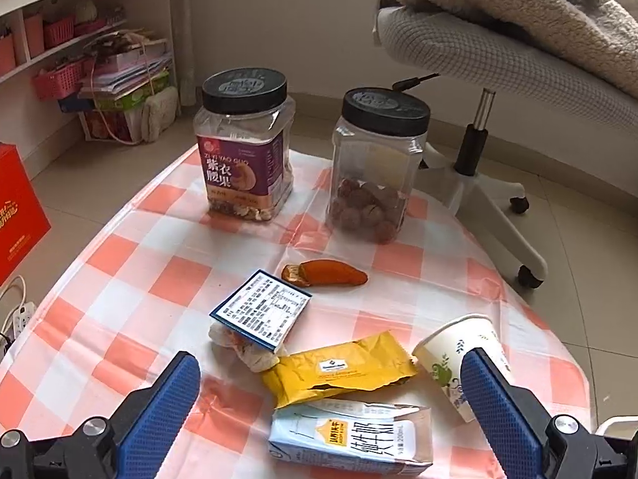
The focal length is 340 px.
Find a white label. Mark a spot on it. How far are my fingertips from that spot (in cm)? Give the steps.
Where the fingertips would meet: pixel (329, 351), depth ≈ 13.1 cm
White label: pixel (265, 309), depth ≈ 27.8 cm
Ahead = object depth - fingertip depth = 27.8 - 13.1 = 14.7 cm
Right of the fingertips ≈ -5.4 cm
Down from the fingertips ≈ 0.4 cm
Straight-line distance = √(ahead² + right² + down²) = √(14.7² + (-5.4)² + 0.4²) = 15.7 cm
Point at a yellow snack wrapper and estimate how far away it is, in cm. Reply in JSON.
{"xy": [376, 361], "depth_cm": 29.6}
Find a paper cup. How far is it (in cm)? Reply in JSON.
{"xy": [440, 351], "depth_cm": 26.8}
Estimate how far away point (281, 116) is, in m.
0.34
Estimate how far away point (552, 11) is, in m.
0.27
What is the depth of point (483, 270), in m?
0.39
